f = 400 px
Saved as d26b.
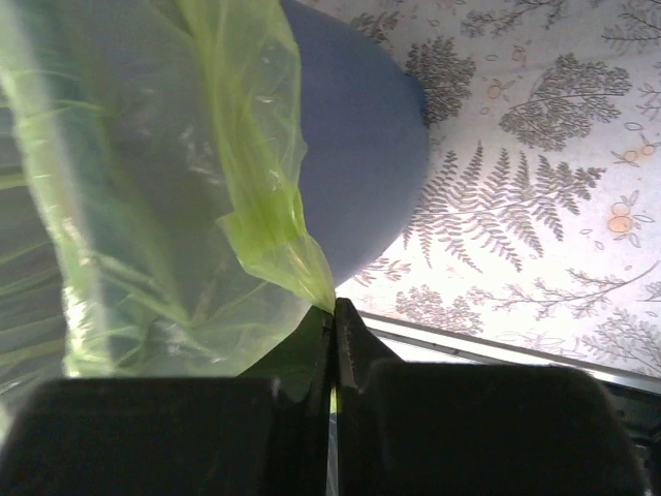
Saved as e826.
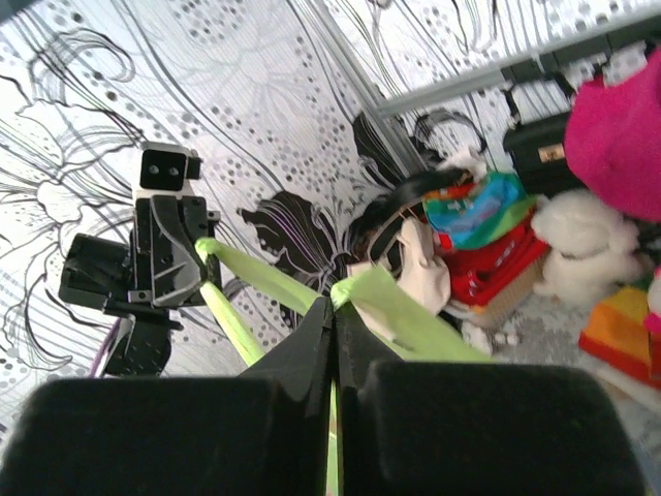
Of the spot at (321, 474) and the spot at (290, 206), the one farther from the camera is the spot at (290, 206).
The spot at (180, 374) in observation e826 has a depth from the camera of 0.850 metres.
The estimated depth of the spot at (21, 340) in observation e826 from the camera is 0.700 metres.
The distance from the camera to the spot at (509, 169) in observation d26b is 0.292 metres.
